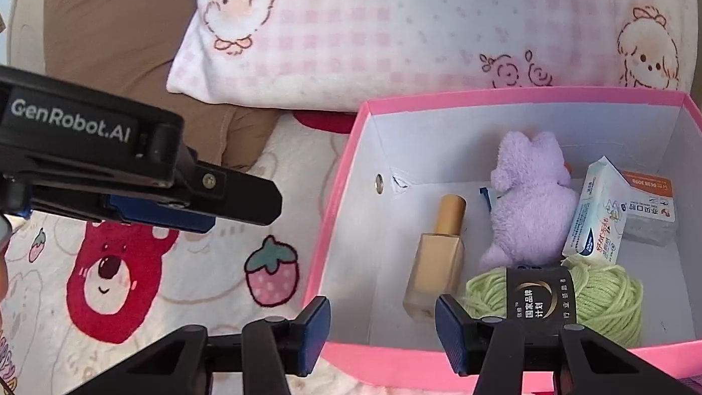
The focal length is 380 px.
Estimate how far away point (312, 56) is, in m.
0.37
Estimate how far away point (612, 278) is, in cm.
19.8
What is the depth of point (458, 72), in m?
0.36
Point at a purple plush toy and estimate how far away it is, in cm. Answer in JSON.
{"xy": [532, 215], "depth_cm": 24.9}
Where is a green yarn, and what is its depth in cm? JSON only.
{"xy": [607, 297], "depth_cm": 18.8}
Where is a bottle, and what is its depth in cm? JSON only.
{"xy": [440, 252], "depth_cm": 28.7}
